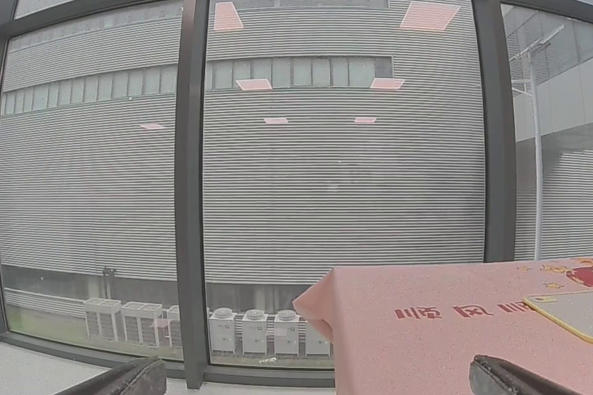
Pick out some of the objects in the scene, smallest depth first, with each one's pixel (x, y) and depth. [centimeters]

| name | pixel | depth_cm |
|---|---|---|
| white outdoor air conditioner | [315, 344] | 154.2 |
| white outdoor air conditioner | [286, 327] | 155.4 |
| white outdoor air conditioner | [253, 322] | 155.8 |
| white outdoor air conditioner | [173, 332] | 155.9 |
| white outdoor air conditioner | [221, 322] | 156.3 |
| white outdoor air conditioner | [139, 319] | 157.0 |
| white outdoor air conditioner | [102, 317] | 158.2 |

